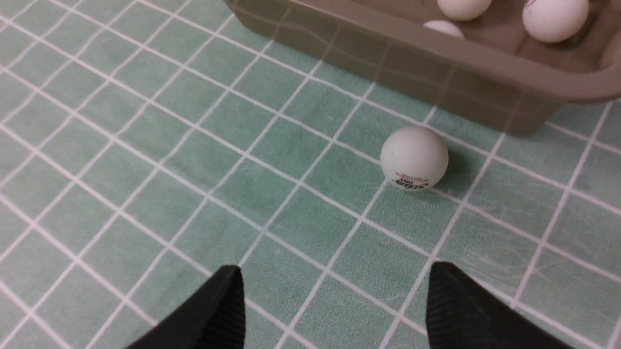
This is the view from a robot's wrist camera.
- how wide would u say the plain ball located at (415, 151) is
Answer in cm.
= 3.9
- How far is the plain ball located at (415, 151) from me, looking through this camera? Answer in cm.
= 25.1
